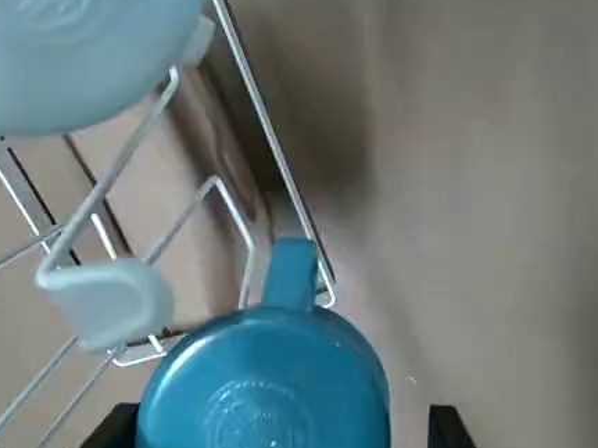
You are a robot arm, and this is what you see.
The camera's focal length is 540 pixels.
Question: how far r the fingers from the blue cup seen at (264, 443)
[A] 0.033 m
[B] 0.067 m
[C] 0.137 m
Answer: A

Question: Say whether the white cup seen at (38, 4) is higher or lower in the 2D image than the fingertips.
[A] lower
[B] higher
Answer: B

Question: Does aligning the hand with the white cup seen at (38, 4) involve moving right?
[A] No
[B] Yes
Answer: A

